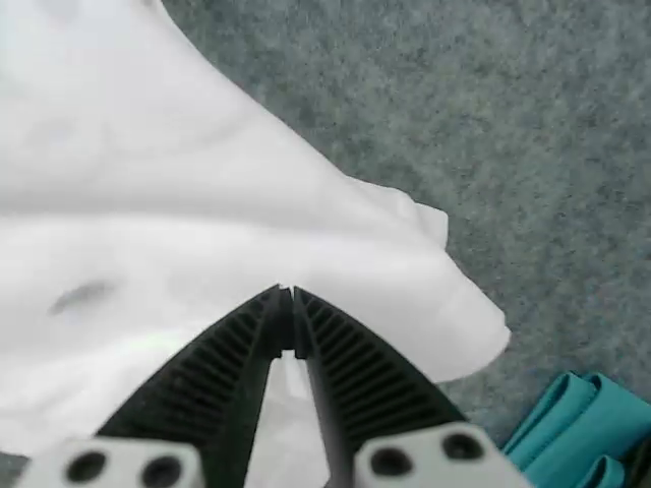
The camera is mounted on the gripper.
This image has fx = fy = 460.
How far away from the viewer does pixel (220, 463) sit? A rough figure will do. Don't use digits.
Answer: eight centimetres
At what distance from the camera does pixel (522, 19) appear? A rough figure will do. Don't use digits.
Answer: fifteen centimetres
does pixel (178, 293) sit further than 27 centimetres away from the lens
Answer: no
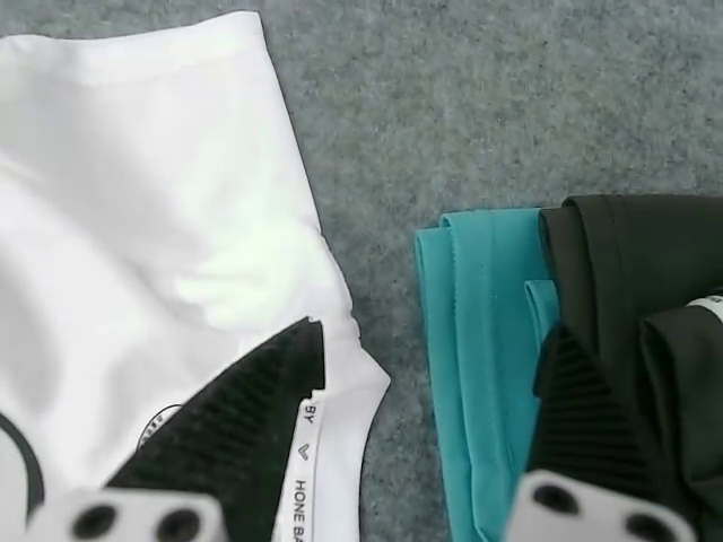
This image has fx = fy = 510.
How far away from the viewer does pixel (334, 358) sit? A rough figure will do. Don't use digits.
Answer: eighteen centimetres
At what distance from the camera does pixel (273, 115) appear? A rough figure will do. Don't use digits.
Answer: nineteen centimetres
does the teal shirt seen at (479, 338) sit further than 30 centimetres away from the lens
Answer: no
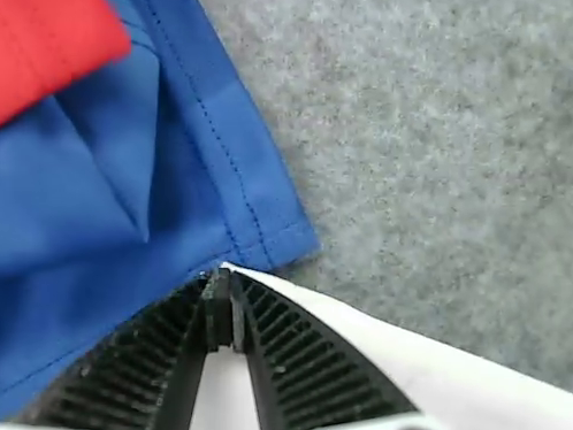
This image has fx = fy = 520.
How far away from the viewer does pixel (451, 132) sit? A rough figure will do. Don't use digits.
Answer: fourteen centimetres
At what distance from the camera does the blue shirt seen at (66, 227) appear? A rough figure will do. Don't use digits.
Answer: ten centimetres
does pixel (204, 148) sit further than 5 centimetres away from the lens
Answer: yes
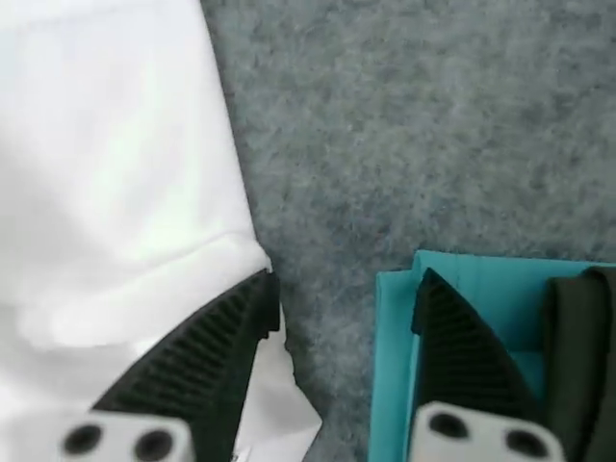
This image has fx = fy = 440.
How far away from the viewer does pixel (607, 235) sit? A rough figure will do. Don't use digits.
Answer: thirteen centimetres
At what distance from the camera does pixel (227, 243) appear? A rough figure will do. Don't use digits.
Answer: twelve centimetres
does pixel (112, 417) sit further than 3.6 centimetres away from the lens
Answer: yes
